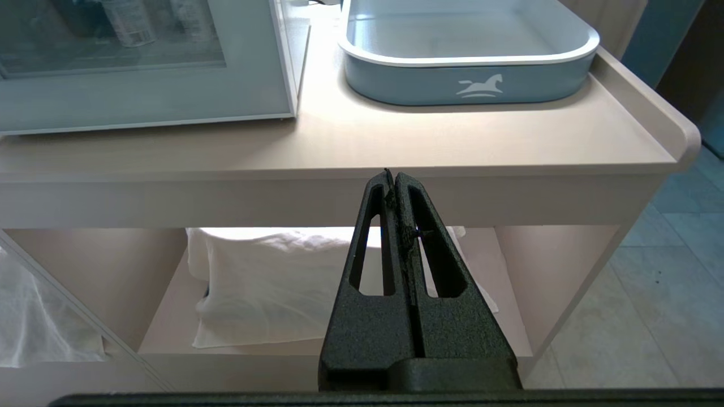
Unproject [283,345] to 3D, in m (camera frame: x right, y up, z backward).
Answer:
(-0.168, -0.300, -0.771)

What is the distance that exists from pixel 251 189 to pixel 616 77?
1.578ft

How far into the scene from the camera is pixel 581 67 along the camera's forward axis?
0.46 m

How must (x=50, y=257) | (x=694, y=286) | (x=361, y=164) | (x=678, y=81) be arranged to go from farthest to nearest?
(x=678, y=81)
(x=694, y=286)
(x=50, y=257)
(x=361, y=164)

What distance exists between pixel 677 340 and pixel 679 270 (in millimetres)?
290

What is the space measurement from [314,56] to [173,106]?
24.3 centimetres

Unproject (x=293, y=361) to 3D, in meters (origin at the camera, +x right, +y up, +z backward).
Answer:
(-0.147, -0.339, -0.782)

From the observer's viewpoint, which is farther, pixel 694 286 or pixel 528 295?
pixel 694 286

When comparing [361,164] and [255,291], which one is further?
[255,291]

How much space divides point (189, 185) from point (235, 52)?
0.15 metres

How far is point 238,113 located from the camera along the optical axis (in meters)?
0.43

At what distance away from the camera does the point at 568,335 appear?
1.16 meters

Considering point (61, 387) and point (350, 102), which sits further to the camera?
point (61, 387)

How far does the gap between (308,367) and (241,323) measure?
17.3 centimetres

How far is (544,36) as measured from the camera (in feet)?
1.95

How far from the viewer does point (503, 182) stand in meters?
0.40

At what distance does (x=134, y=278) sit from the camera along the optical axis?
76.4 centimetres

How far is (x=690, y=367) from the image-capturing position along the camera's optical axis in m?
1.09

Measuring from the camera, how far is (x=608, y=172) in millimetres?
389

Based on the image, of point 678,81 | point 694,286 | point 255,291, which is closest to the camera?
point 255,291

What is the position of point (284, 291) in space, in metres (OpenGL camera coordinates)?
(-0.155, -0.176, -0.731)

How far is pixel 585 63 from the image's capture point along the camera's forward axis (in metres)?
0.46

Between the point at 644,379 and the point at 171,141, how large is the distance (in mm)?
1371
